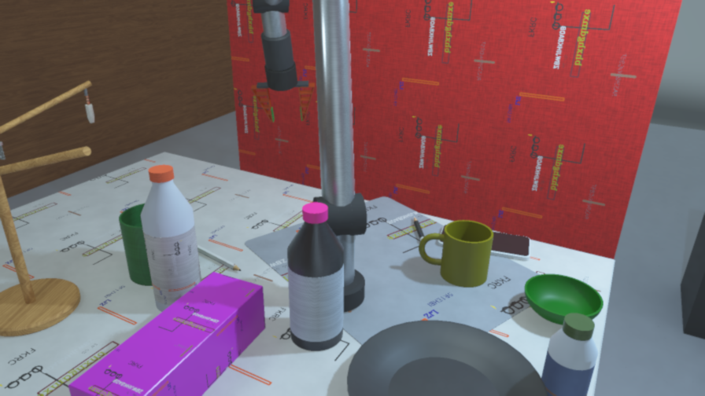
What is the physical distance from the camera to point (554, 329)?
706 millimetres

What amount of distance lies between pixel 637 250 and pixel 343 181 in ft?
7.755

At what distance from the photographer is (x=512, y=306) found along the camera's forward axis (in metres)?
0.749

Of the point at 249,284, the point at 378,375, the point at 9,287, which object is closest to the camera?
the point at 378,375

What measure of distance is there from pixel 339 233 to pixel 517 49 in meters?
0.662

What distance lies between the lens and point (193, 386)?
571mm

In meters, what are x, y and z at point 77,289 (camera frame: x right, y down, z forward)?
(-0.394, 0.131, 0.749)

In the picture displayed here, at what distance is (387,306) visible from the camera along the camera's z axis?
744mm

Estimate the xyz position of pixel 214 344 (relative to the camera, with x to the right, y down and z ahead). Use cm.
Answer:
(-15.7, 16.6, 59.2)

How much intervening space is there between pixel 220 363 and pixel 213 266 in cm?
24.7

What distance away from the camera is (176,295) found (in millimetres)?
711

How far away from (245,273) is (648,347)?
1.711 m

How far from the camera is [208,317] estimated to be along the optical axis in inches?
24.00

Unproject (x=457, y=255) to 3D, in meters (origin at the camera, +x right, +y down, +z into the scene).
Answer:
(0.156, 0.086, 0.775)

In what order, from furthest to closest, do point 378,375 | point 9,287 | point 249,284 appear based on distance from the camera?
point 9,287 > point 249,284 > point 378,375

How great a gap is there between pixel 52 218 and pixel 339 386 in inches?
26.85

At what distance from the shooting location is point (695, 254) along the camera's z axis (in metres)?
2.115

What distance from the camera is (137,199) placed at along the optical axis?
3.463 feet

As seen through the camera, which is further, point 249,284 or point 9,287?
point 9,287

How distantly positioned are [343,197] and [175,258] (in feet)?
0.774

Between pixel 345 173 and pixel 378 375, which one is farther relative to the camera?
pixel 345 173

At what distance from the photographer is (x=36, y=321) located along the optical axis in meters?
0.681
